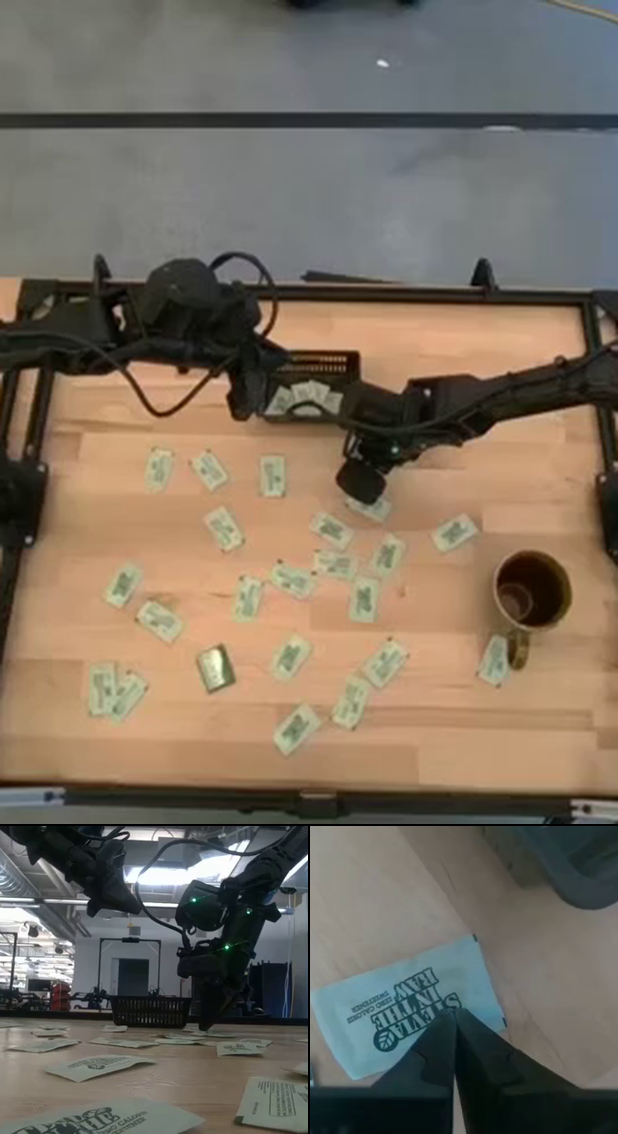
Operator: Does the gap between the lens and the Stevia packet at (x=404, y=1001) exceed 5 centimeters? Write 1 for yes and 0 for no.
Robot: 1
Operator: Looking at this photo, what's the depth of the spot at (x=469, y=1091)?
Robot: 8.5 centimeters.
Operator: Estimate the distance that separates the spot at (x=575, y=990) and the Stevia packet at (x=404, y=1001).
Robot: 5.6 centimeters.
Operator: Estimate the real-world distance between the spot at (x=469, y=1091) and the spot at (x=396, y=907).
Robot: 6.1 centimeters.
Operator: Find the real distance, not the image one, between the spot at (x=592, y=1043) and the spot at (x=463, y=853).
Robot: 7.5 centimeters.
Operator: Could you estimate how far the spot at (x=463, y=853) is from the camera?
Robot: 10.1 centimeters.
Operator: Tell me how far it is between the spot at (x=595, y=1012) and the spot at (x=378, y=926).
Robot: 7.6 centimeters.
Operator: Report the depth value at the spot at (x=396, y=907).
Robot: 10.0 centimeters.
